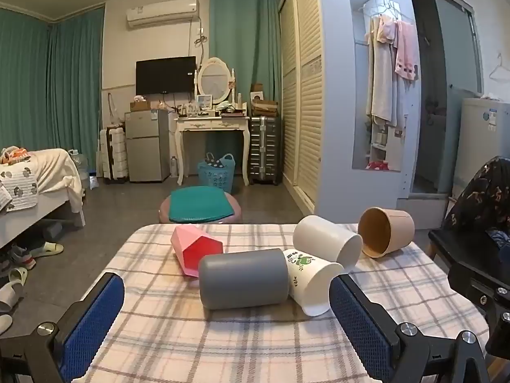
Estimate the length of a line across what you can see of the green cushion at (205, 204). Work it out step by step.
Actual size ≈ 19.0 cm
Opposite edges: (170, 204), (230, 204)
Size in pixels = 230 − 170 = 60 px
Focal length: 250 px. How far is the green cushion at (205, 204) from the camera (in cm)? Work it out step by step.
Distance from the camera = focal length × actual size ÷ size in pixels = 250 × 19.0 ÷ 60 = 79.2 cm
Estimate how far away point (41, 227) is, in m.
1.477
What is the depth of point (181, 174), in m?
2.664
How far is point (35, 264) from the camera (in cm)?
116.8
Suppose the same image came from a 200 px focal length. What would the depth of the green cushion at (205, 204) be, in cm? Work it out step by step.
Distance from the camera = focal length × actual size ÷ size in pixels = 200 × 19.0 ÷ 60 = 63.3 cm
